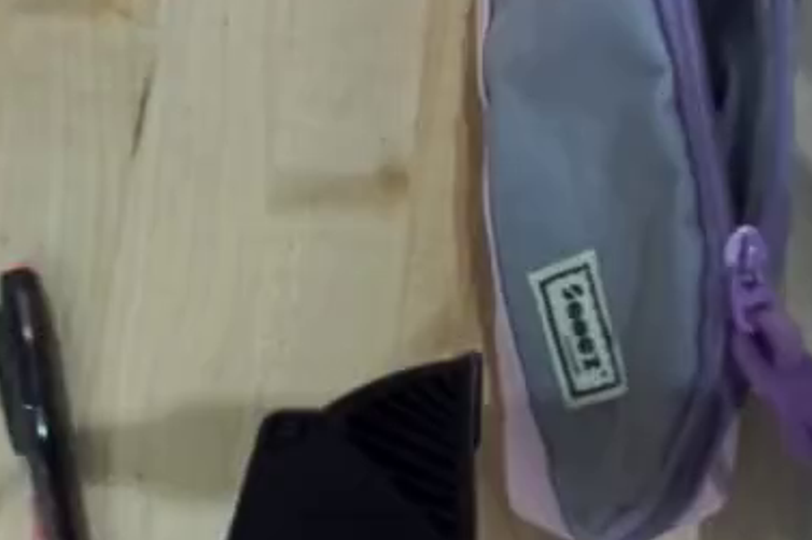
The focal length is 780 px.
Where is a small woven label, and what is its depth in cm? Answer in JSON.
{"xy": [578, 328], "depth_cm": 21.0}
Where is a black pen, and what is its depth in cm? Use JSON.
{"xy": [42, 487], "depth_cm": 22.6}
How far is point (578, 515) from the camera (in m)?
0.220
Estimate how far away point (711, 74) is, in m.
0.200
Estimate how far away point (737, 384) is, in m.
0.189
